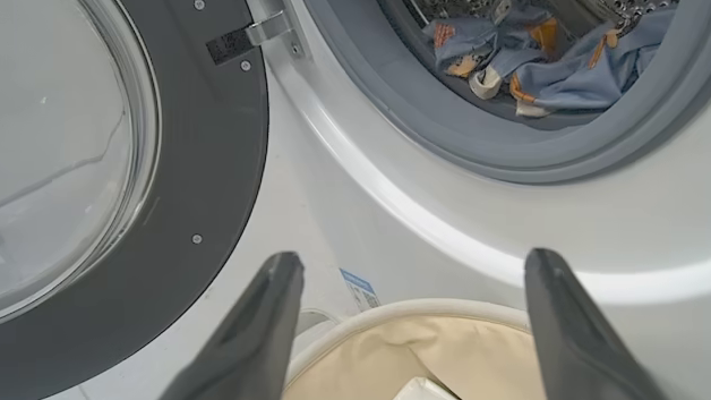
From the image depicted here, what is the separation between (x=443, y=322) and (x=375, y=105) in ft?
0.597

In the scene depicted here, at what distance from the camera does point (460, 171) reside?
0.414m

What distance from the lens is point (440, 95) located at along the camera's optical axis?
1.435 ft

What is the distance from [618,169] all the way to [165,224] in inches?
13.61

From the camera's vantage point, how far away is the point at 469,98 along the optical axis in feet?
1.434

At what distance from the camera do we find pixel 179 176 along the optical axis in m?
0.458

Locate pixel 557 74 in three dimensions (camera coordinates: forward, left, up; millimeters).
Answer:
(388, -146, 91)

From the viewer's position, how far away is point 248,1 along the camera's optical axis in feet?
1.513

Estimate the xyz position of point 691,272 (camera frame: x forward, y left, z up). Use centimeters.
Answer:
(28.3, -18.1, -3.9)

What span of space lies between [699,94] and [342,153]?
1.037 feet

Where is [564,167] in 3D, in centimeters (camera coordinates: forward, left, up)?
(32.9, -12.7, 2.0)

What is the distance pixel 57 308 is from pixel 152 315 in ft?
0.231

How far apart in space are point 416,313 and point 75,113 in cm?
29.8

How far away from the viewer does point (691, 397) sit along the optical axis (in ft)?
1.027

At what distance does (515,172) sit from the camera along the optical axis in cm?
36.6

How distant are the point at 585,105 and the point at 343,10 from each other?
196mm

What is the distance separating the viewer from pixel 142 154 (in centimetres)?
44.4

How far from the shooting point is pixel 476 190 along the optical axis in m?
0.410
